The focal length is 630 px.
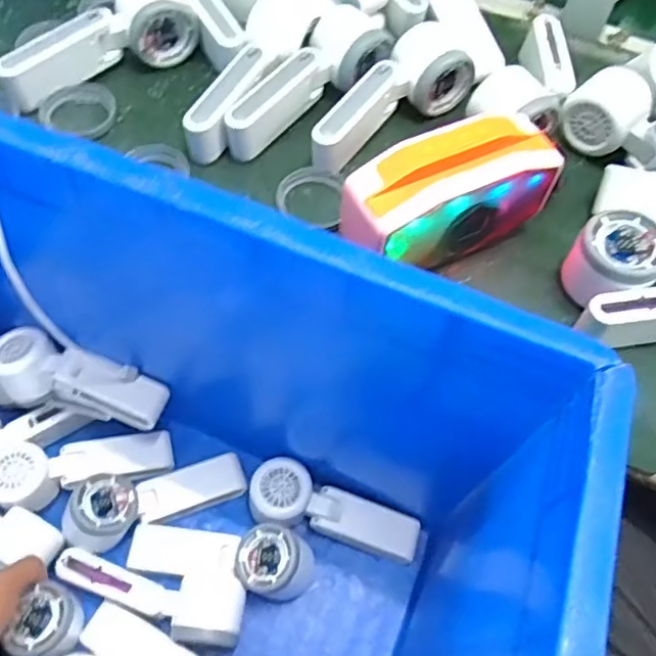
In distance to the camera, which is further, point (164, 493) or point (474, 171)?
point (164, 493)

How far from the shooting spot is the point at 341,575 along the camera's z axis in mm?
593

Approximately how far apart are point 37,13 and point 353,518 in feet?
1.84

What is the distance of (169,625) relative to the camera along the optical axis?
1.768 ft

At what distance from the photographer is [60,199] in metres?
0.56

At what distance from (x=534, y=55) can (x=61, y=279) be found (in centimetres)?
46.7

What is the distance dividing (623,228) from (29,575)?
0.52 m

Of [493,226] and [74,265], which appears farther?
[74,265]

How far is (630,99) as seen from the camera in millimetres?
507

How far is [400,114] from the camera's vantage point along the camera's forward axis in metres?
0.54

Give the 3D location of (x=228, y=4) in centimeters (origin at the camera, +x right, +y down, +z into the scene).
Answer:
(-8.5, -27.7, 53.8)

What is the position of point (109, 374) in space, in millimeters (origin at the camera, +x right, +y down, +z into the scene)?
(-200, 43, 576)

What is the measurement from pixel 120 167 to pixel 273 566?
0.36m

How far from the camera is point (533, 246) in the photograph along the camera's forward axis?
49.2 cm

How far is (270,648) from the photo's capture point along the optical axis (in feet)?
1.84

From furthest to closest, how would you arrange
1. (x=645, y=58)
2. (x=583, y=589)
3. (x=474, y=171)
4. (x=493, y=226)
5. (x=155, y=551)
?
(x=155, y=551)
(x=645, y=58)
(x=493, y=226)
(x=474, y=171)
(x=583, y=589)

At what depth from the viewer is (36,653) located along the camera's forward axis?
0.51 metres

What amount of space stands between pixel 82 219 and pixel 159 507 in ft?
0.91

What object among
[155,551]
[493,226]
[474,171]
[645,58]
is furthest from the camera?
[155,551]

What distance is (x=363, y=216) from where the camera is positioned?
0.40 m

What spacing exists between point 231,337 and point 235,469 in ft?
0.43

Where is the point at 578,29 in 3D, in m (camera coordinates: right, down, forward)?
(0.237, -0.282, 0.593)

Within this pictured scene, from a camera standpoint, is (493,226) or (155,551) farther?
(155,551)
